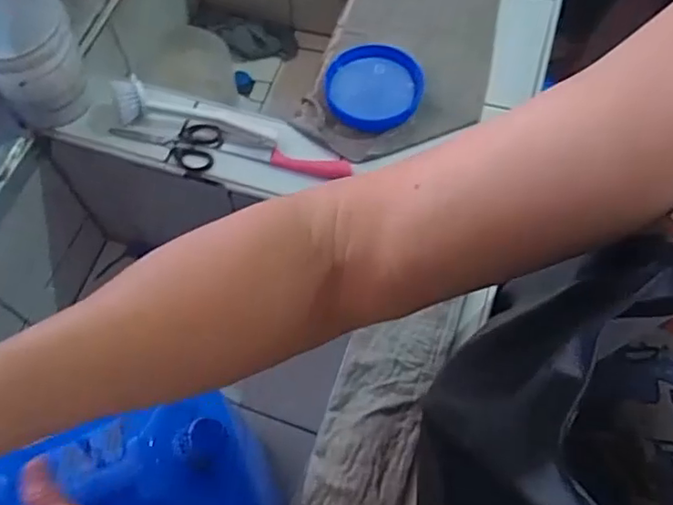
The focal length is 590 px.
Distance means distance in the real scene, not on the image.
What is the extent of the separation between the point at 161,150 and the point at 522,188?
542 mm

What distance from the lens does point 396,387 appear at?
0.59m

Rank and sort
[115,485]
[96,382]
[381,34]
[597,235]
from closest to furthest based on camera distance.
[597,235] → [96,382] → [115,485] → [381,34]

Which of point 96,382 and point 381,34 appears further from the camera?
point 381,34

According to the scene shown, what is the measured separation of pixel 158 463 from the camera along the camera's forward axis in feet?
1.55

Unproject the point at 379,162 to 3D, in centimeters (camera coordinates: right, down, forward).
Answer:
(5.0, -10.7, 70.5)

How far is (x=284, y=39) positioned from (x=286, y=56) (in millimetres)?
38

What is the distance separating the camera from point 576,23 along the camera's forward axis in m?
1.77

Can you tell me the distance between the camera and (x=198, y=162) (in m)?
0.70

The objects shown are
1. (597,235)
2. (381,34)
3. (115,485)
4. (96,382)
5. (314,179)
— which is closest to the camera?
(597,235)

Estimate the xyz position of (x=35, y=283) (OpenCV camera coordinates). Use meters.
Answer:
(-0.467, 0.049, 0.889)

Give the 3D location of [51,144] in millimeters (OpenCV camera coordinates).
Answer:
(-368, -139, 740)

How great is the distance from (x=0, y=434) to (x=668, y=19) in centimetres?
39.3

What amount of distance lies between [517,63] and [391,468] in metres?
0.53

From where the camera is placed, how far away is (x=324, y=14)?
1.00m

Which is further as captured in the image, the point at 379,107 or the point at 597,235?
the point at 379,107

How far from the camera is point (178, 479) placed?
475 millimetres

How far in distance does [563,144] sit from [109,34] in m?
0.79

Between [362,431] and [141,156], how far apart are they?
42.3 centimetres

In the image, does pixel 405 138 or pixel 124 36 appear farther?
pixel 124 36

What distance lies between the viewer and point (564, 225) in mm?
284

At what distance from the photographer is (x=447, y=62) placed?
781 millimetres

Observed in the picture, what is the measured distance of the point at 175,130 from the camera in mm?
723
